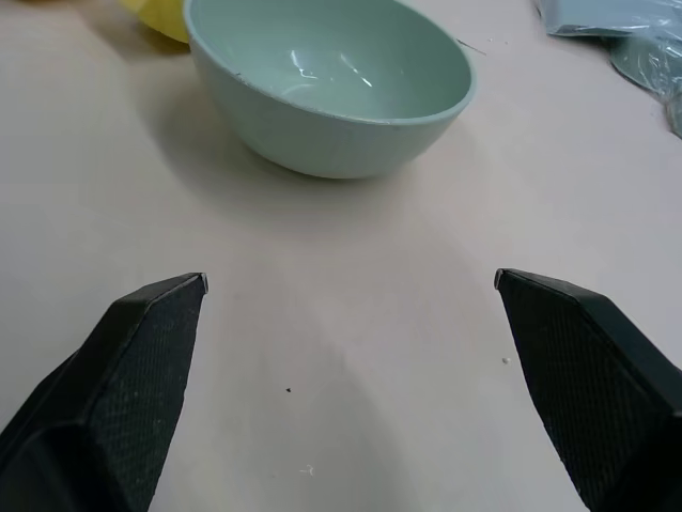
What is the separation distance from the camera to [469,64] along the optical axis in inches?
7.97

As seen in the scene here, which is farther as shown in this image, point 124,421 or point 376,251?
point 376,251

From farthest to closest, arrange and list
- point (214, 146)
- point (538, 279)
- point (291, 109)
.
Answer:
point (214, 146)
point (291, 109)
point (538, 279)

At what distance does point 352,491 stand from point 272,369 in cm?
4.7

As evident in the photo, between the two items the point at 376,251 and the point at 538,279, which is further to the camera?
the point at 376,251

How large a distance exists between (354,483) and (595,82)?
404 mm

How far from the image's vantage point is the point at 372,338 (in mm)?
167

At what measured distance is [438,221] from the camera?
0.217 meters

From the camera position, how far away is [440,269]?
19.7 cm

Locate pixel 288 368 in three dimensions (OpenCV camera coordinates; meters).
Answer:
(-0.019, 0.040, 0.150)

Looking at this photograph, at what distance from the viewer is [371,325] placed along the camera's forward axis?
0.171m

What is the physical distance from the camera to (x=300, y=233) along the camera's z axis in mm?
191

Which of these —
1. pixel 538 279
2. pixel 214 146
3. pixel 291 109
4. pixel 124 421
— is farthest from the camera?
pixel 214 146

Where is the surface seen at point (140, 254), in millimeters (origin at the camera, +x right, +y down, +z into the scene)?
(-79, 0, 164)

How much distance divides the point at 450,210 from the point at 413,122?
7.8 cm

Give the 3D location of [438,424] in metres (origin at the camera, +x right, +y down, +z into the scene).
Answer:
(0.034, 0.059, 0.148)

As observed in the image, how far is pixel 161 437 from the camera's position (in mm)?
74

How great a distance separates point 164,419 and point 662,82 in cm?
48.5

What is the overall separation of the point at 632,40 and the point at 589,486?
47.5 cm

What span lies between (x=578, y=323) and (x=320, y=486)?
93mm

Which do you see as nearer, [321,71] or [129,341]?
[129,341]

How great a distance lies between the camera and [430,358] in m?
0.167

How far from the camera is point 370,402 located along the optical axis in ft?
0.490
